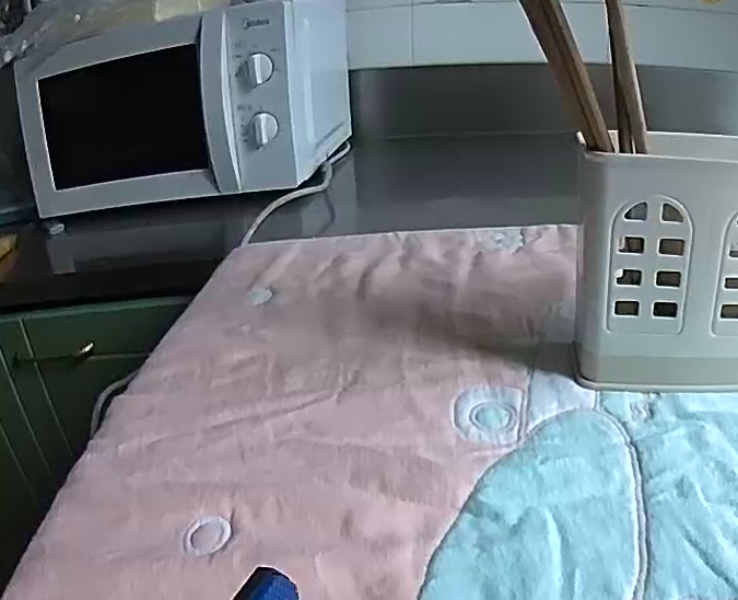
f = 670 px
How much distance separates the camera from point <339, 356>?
45.3 cm
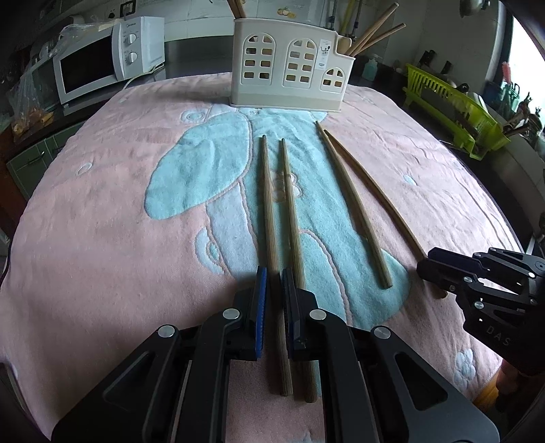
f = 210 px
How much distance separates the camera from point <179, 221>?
14.5 cm
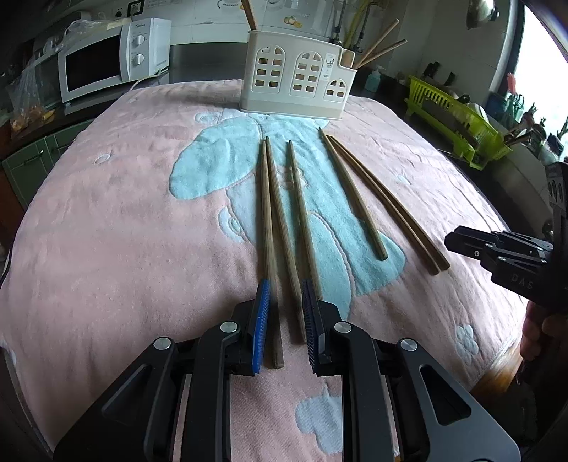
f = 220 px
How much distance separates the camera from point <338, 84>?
31.3 cm
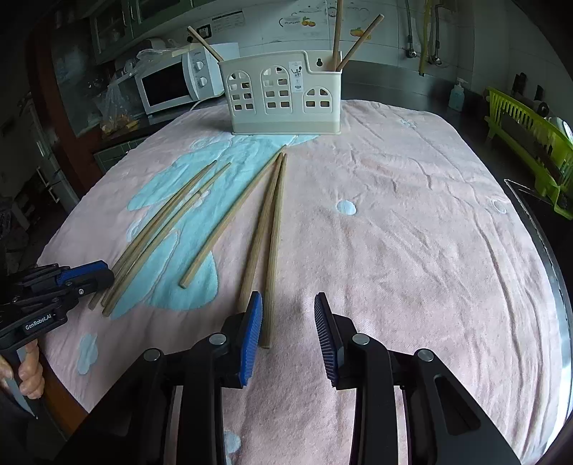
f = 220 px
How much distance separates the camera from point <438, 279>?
14.5 cm
